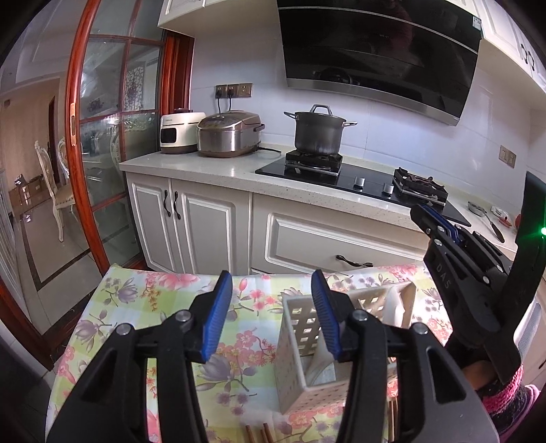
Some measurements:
1. camera to the floral tablecloth located at (154,300) longer than camera to the rice cooker located at (229,134)? (Y/N)
N
